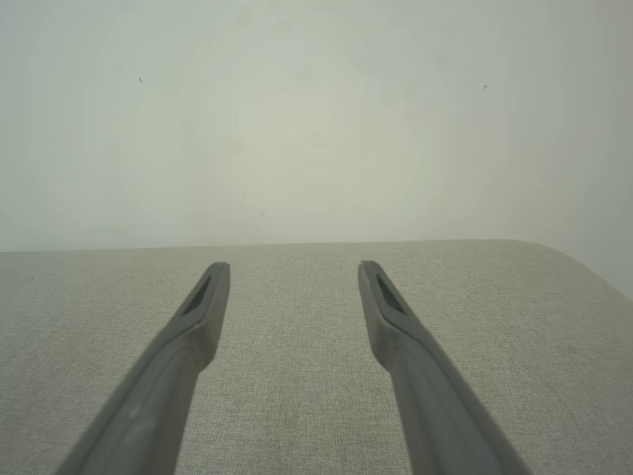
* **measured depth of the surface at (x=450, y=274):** 37 centimeters
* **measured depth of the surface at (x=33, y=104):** 55 centimeters
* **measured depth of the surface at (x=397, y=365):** 8 centimeters
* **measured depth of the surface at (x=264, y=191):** 60 centimeters
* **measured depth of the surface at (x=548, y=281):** 36 centimeters
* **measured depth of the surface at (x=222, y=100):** 53 centimeters
